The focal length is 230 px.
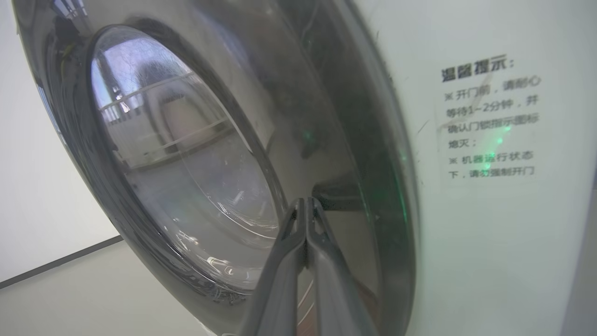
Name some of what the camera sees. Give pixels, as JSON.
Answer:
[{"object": "door", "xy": [186, 154]}]

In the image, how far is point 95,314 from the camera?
29.13 inches
